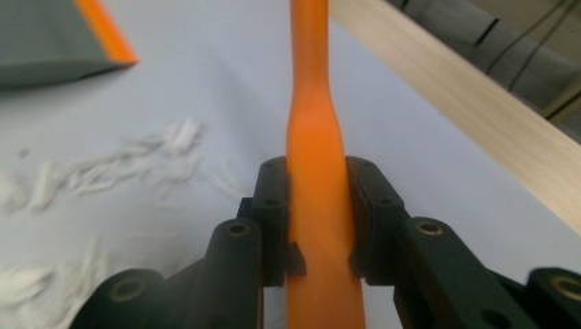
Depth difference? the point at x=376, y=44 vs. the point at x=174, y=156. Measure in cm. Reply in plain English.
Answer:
Taking the point at x=174, y=156 as the reference, the point at x=376, y=44 is farther away by 10.3 cm.
